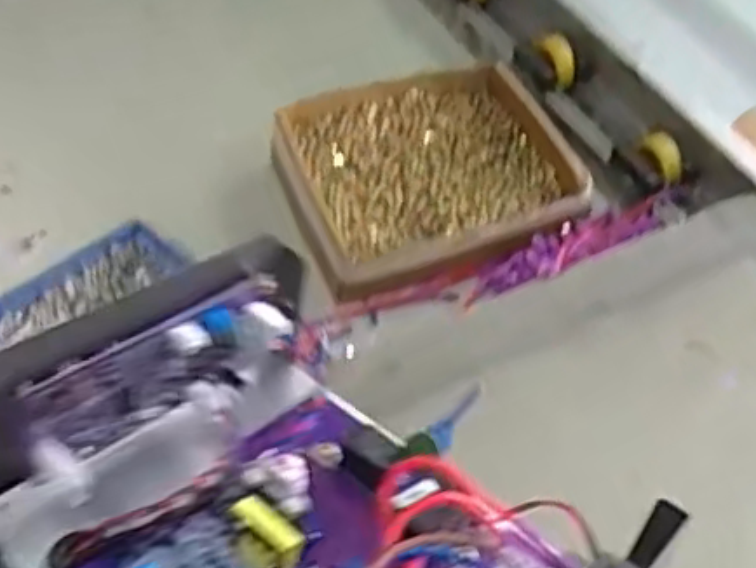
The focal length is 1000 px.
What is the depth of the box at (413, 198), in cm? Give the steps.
Opposite edges: (290, 211), (569, 143)
Actual size ≈ 23.6 cm
Apparent size = √((569 − 290)² + (211 − 143)²) = 287 px
Depth = focal length × actual size ÷ apparent size = 1000 × 23.6 ÷ 287 = 82.2 cm
